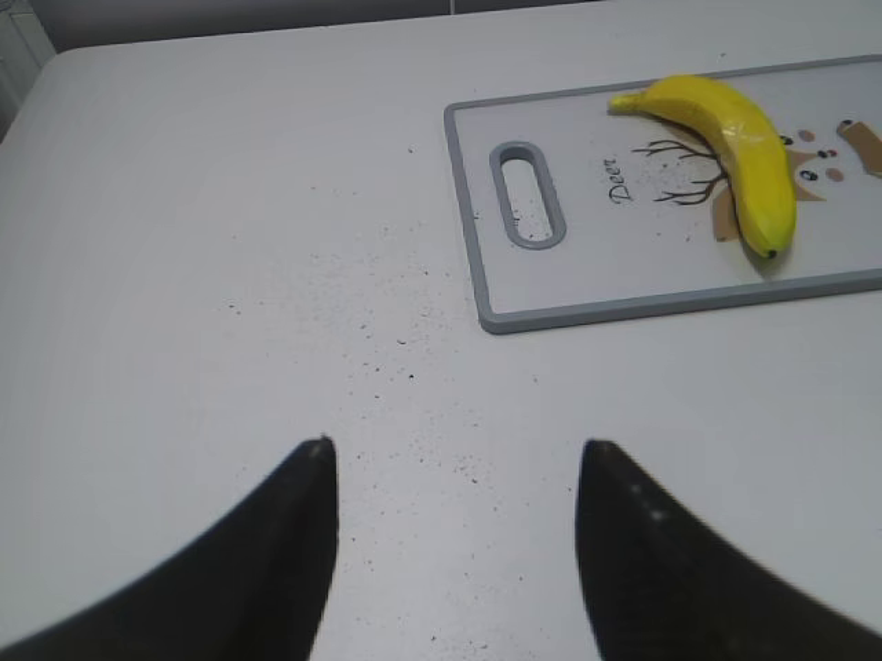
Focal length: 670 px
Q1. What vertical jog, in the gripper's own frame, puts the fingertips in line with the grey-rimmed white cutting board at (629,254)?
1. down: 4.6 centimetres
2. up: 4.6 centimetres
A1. 1.

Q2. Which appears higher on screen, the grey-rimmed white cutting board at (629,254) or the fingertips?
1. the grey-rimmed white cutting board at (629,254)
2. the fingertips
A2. 1.

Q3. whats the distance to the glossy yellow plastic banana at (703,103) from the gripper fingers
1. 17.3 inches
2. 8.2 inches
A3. 1.

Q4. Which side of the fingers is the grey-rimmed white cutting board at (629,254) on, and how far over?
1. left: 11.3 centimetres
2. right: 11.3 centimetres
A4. 2.

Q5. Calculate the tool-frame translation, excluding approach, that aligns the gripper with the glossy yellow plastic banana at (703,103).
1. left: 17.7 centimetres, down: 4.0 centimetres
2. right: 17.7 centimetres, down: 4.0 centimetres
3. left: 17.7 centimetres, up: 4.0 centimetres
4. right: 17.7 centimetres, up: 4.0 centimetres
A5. 4.

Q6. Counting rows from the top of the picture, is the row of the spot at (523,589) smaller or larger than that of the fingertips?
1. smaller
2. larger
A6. 2.

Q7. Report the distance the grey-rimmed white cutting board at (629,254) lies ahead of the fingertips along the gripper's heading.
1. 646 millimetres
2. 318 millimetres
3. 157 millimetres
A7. 2.

